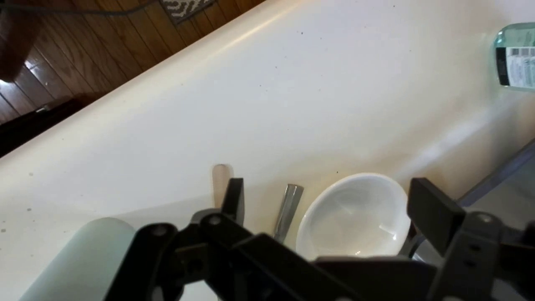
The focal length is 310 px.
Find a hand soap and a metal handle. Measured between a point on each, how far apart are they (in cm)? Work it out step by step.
Hand soap: pixel (515, 38), depth ≈ 32.0 cm
Metal handle: pixel (294, 189), depth ≈ 31.8 cm
Gap in the image plane ≈ 28.0 cm
Depth gap = 32.0 − 31.8 = 0.2 cm
Total distance = √(gap in the image plane² + depth gap²) = √(28.0² + 0.2²) = 28.0 cm
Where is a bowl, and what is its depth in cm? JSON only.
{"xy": [355, 223], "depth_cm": 35.5}
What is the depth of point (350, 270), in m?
0.091
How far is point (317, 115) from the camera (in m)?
0.302
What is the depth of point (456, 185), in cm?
40.0
